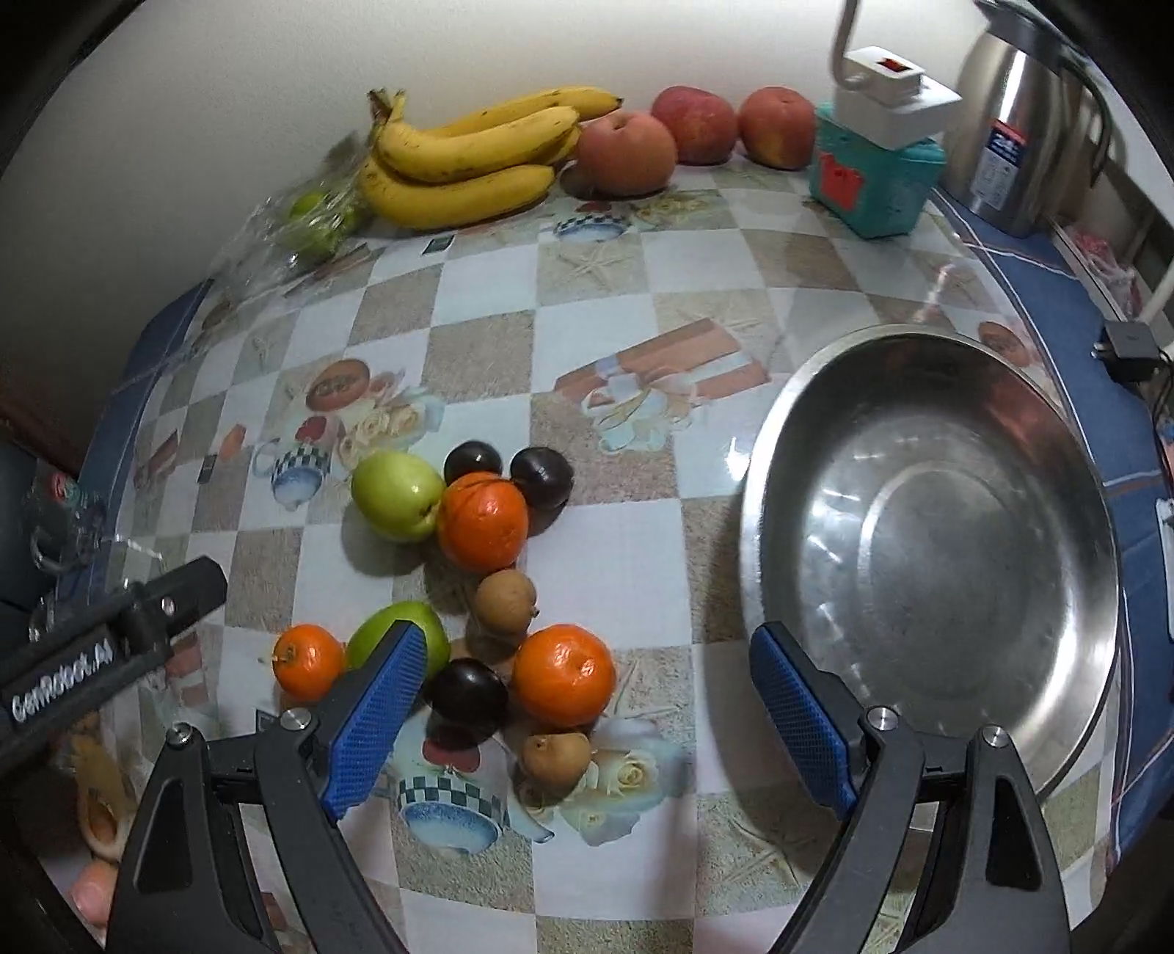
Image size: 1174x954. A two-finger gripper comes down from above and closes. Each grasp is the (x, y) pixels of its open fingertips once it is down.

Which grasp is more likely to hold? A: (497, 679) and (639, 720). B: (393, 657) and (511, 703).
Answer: A

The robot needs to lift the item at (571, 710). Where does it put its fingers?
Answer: [[503, 704], [648, 707]]

